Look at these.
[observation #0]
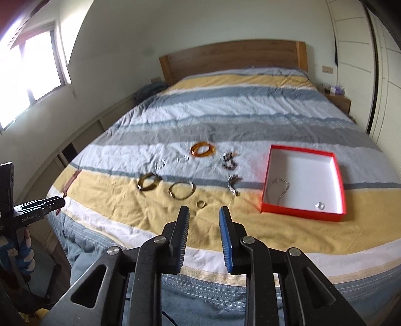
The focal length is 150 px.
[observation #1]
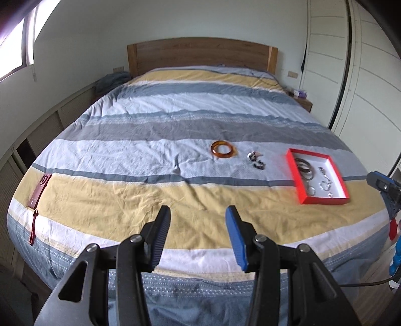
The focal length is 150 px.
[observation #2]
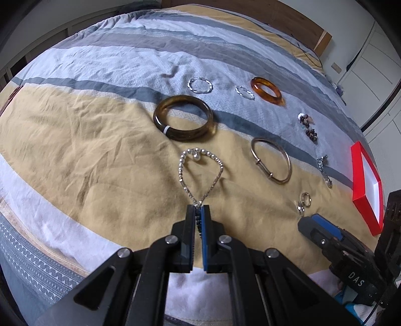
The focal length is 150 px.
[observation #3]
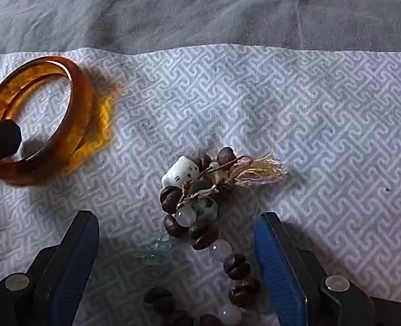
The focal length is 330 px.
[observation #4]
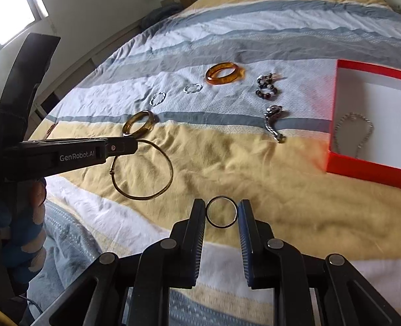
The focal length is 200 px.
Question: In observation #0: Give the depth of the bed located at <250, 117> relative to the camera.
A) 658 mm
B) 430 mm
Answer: A) 658 mm

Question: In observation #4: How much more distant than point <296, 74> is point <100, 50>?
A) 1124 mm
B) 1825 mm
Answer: A) 1124 mm

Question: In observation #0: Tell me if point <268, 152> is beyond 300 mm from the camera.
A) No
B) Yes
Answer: B) Yes

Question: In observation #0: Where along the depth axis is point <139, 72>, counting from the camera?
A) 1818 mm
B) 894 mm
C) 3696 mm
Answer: A) 1818 mm

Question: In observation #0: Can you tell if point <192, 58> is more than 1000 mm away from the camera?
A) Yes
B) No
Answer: A) Yes

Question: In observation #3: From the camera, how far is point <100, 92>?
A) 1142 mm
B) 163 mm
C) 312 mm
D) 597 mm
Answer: B) 163 mm

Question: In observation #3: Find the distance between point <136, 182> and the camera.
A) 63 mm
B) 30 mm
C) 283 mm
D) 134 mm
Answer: D) 134 mm

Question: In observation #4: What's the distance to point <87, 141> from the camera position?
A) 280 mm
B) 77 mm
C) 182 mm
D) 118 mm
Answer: D) 118 mm

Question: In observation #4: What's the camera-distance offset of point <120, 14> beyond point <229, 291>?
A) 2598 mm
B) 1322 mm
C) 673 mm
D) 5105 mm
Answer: B) 1322 mm

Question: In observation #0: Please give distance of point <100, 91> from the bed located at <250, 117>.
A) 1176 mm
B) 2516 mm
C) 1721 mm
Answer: C) 1721 mm

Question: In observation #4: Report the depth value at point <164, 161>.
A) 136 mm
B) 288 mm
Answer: B) 288 mm

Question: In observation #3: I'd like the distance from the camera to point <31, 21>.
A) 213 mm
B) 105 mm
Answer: A) 213 mm

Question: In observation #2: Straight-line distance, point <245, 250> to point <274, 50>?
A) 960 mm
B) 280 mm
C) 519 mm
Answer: A) 960 mm

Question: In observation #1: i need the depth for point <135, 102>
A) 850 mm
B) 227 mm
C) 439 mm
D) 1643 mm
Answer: A) 850 mm

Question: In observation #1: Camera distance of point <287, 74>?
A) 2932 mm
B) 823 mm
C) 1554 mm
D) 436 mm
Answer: C) 1554 mm

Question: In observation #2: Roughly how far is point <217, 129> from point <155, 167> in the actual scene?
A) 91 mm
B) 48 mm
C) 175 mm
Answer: A) 91 mm

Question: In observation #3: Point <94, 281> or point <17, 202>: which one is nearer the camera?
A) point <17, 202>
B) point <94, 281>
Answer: B) point <94, 281>

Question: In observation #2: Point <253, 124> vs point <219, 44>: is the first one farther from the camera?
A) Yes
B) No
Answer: B) No

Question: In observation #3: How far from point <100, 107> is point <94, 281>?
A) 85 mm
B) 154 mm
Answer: A) 85 mm

